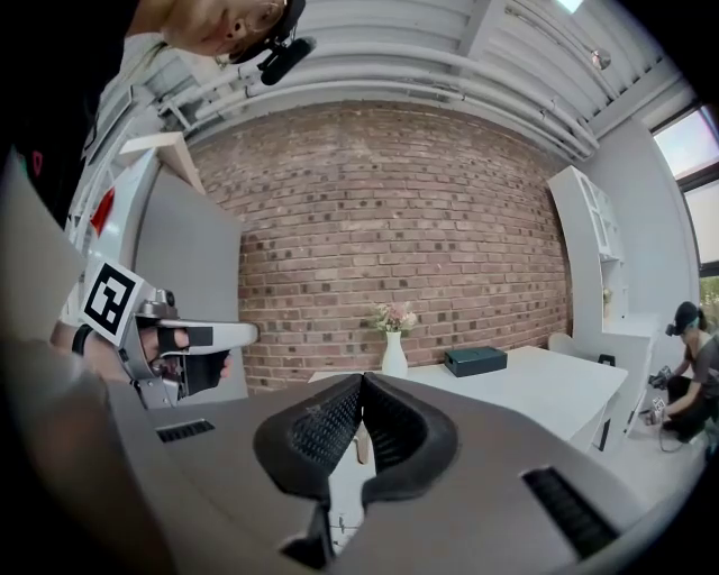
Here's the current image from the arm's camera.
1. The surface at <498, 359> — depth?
About 58.3 cm
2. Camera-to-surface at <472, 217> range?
About 85.4 cm
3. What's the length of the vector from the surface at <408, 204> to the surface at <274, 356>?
About 106.9 cm
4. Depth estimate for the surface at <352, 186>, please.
About 85.2 cm
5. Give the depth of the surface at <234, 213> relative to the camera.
About 83.2 cm
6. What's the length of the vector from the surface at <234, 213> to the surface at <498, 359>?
About 157.8 cm
